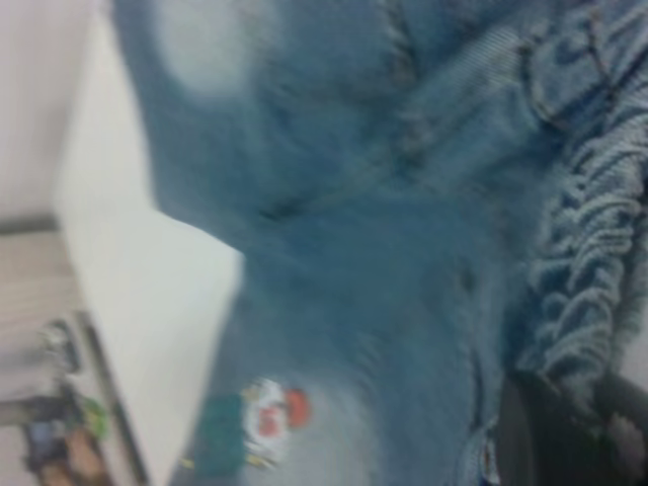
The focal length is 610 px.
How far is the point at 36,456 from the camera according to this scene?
94.69 inches

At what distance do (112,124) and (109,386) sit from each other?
3.896 feet

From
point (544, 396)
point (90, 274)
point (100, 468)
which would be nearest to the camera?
point (544, 396)

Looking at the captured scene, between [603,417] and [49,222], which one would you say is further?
[49,222]

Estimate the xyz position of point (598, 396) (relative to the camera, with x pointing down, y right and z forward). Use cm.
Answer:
(2.8, 5.3, 11.8)

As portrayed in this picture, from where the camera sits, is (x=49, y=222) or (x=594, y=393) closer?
(x=594, y=393)

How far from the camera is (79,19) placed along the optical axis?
0.667m

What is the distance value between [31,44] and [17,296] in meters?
0.471

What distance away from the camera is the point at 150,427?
2.774 feet

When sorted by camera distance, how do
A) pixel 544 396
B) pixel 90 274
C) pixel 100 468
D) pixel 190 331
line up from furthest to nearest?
pixel 100 468 → pixel 90 274 → pixel 190 331 → pixel 544 396

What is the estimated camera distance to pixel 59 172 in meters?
0.937

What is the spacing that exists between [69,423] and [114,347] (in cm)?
145.0

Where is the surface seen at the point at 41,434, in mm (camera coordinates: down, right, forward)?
(719, -1075, 2403)

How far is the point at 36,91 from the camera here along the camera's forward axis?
752mm

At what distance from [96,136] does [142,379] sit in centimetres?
32.1

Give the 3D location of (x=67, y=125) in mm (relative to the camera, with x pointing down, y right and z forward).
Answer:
(-168, -340, 839)

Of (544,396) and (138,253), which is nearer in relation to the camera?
(544,396)

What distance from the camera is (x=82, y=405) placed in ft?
6.354

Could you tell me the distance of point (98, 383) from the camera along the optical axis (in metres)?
1.692

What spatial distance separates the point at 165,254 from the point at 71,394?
1.634 meters

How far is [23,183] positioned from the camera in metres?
0.940

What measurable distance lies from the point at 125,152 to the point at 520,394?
62.1 centimetres

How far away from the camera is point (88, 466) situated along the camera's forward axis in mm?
2070
